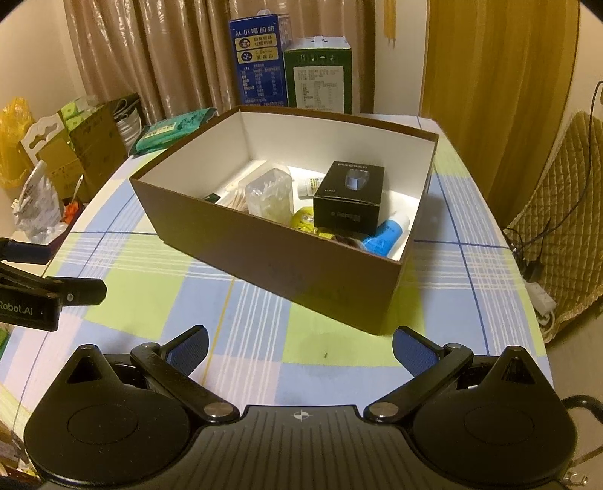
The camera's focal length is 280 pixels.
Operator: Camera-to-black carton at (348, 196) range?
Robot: 0.315 meters
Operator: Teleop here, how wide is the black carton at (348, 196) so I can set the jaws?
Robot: 0.076 meters
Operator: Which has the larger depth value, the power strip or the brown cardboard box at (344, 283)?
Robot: the power strip
